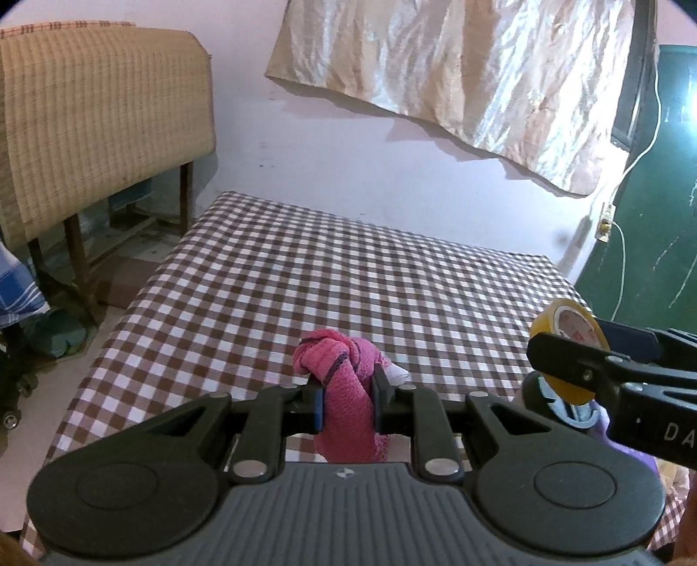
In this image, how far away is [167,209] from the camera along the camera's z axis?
1217mm

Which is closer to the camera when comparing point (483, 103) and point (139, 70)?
point (139, 70)

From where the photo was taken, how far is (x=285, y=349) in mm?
377

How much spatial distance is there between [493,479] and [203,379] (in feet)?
1.05

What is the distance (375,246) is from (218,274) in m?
0.31

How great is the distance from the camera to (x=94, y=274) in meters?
0.94

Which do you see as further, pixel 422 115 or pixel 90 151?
pixel 422 115

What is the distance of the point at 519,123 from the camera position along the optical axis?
923 millimetres

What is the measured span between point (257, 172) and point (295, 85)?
36.7cm

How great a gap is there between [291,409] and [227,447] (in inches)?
0.96

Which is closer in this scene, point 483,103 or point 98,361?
point 98,361

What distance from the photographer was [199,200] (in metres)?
1.22

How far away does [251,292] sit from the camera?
443mm

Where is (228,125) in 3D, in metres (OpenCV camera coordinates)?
(-0.456, -0.645, 1.043)

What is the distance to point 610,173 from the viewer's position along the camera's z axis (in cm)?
95.8

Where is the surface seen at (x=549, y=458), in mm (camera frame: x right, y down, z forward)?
(44, 36, 55)

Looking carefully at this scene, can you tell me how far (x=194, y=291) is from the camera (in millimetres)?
408
